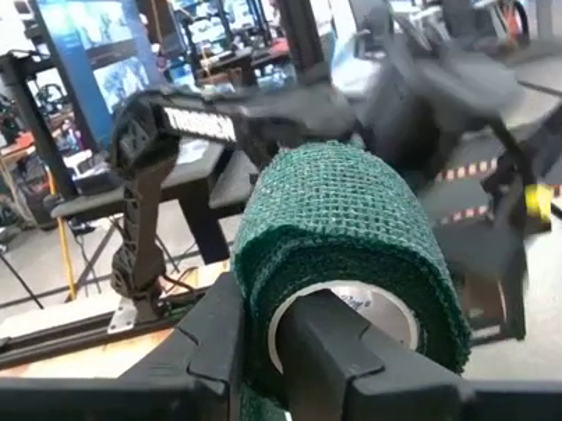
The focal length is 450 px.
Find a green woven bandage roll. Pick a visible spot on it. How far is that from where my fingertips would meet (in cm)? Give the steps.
Where the fingertips would meet: at (261, 295), depth: about 11.0 cm
Green woven bandage roll: at (335, 226), depth: about 8.8 cm
Forward = object depth - fingertip depth = 8.8 - 11.0 = -2.2 cm
Right of the fingertips: about 1.2 cm
Down from the fingertips: about -1.7 cm
Total distance = sqrt(forward^2 + right^2 + down^2) = sqrt((-2.2)^2 + 1.2^2 + (-1.7)^2) = 3.0 cm
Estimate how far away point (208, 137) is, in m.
0.397
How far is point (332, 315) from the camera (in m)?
0.079
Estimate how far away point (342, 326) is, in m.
0.074
